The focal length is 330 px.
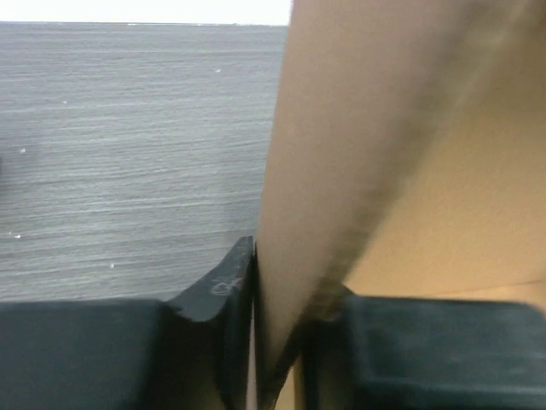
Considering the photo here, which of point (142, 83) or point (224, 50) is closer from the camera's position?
point (142, 83)

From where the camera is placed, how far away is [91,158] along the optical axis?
0.25 meters

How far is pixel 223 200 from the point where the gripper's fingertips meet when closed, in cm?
10.5

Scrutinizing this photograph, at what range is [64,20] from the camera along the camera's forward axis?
1.074 feet

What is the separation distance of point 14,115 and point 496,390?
1.101ft

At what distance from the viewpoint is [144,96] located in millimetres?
287

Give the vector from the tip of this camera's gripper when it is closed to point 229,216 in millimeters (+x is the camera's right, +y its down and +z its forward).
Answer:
(-29, -10, 91)

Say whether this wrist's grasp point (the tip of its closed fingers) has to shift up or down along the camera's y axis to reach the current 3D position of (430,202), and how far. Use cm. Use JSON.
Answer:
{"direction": "up", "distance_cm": 1.9}

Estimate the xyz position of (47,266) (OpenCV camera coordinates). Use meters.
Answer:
(-0.143, 0.037, 0.209)

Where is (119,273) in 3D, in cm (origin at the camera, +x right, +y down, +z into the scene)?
(-9.8, 4.3, 21.1)

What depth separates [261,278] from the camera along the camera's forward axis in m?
0.11

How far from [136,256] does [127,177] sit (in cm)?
6.4

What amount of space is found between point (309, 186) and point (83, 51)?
328 millimetres

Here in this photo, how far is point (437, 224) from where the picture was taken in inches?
7.41

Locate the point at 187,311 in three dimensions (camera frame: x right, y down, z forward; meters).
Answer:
(-0.019, 0.023, 0.073)

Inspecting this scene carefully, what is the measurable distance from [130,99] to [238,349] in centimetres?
26.5

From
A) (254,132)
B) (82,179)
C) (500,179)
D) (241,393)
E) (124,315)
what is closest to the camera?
(124,315)

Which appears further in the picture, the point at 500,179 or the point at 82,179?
the point at 82,179

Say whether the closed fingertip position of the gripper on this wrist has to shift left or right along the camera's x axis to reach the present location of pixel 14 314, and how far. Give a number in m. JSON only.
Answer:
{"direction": "left", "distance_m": 0.024}

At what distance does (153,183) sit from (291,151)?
0.19 m

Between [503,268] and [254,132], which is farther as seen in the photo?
[254,132]

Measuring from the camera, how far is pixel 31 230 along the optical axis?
218 mm

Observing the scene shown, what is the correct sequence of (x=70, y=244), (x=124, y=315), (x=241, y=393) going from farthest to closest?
(x=70, y=244), (x=241, y=393), (x=124, y=315)

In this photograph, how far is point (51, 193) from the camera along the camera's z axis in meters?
0.23

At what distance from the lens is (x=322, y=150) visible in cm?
6.6

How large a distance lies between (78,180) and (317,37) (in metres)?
0.23

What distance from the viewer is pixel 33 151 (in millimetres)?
248
